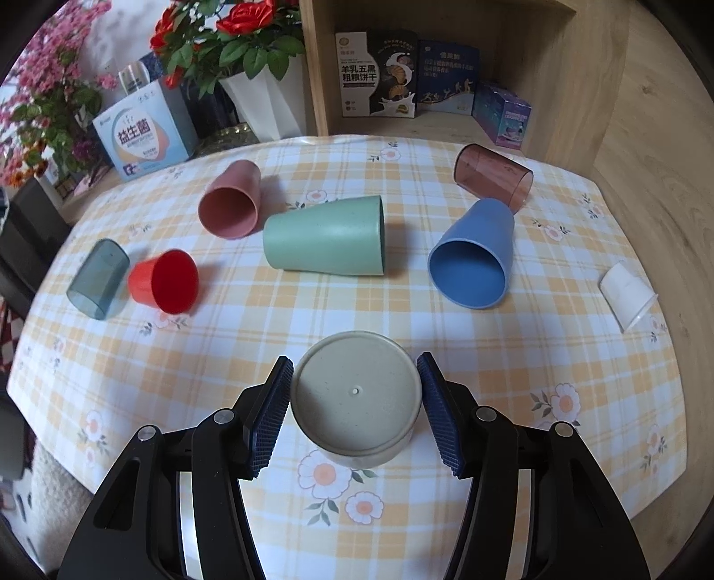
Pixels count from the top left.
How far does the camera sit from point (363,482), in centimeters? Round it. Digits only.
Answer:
16
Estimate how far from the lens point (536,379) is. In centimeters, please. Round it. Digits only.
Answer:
19
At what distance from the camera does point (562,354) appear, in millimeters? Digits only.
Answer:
203
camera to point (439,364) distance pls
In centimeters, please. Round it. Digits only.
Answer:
21
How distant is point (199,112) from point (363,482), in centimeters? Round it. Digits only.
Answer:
82
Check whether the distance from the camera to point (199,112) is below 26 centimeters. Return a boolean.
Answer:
False
